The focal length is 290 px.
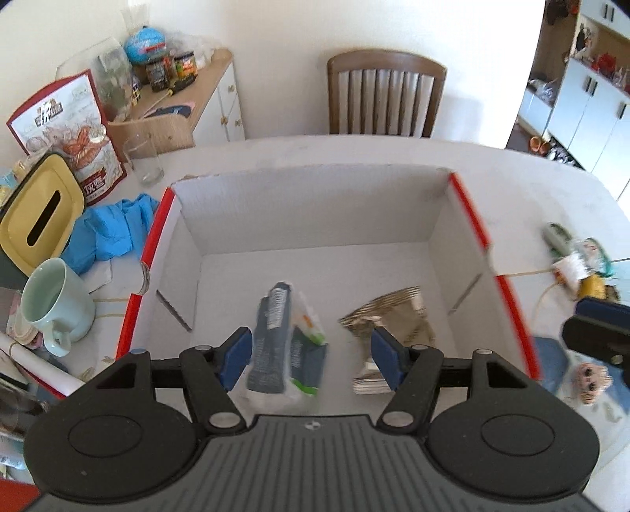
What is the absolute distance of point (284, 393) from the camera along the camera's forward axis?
7.43 inches

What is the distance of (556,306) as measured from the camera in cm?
28.3

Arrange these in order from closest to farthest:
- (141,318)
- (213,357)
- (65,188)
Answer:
(213,357) → (141,318) → (65,188)

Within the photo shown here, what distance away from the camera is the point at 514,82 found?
921mm

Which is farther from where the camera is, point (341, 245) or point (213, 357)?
point (341, 245)

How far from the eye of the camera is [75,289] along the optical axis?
0.247 meters

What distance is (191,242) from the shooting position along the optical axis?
304mm

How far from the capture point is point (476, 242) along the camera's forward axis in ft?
0.721

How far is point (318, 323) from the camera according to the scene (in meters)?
0.275

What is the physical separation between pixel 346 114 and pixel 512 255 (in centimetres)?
88.9

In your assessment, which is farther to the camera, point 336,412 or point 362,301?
point 362,301

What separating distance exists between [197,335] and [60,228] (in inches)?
11.67

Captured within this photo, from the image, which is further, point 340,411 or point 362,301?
point 362,301

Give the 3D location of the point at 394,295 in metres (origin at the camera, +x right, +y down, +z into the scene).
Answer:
(0.080, 0.032, 0.280)

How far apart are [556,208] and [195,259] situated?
1.915 feet

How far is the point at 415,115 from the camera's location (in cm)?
101.7

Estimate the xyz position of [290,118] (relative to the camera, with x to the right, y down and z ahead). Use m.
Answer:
(-0.089, -0.578, 1.087)

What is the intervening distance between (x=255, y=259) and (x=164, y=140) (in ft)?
1.145

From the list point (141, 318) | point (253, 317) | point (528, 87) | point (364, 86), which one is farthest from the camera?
point (528, 87)

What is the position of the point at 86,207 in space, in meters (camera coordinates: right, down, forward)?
(-0.403, -0.097, 0.405)

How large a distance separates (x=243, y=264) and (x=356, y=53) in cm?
88.2

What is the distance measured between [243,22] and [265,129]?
1.539 ft

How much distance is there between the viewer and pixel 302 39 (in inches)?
32.46
